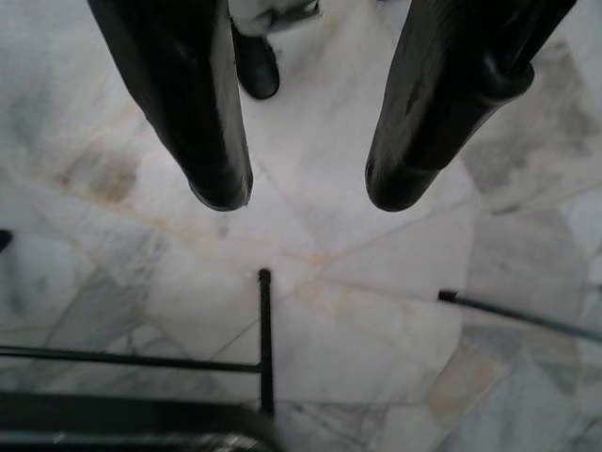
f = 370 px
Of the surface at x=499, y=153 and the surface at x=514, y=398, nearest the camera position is the surface at x=499, y=153.
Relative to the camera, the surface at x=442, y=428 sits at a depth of 0.826 meters.
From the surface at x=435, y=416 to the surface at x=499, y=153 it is 0.566 meters.
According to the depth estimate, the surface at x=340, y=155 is 0.653 meters from the camera.
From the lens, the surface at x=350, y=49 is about 0.621 meters away.
